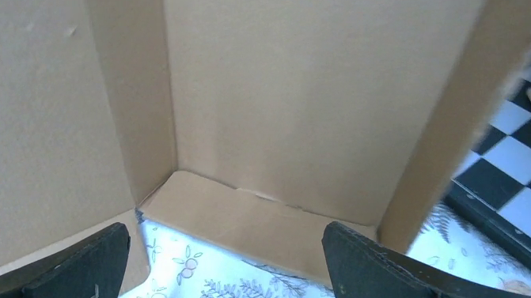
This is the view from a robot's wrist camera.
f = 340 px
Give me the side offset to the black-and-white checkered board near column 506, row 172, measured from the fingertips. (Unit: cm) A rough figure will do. 22 centimetres right
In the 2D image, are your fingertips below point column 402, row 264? no
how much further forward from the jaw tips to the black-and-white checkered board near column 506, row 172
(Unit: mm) about 98 millimetres
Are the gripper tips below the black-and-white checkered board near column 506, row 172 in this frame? yes
